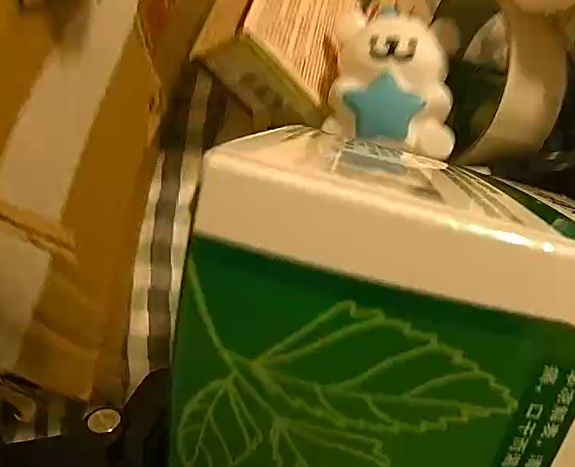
**Question:** Camera-to-rigid green-and-white medicine carton at (x=419, y=403) range? Round it.
**Answer:** 5 cm

**Question:** distance from camera to the cardboard box at (x=28, y=98)? Round it.
**Answer:** 11 cm

**Question:** The small tan carton at (x=282, y=20) is how far from the camera? Round it.
**Answer:** 20 cm

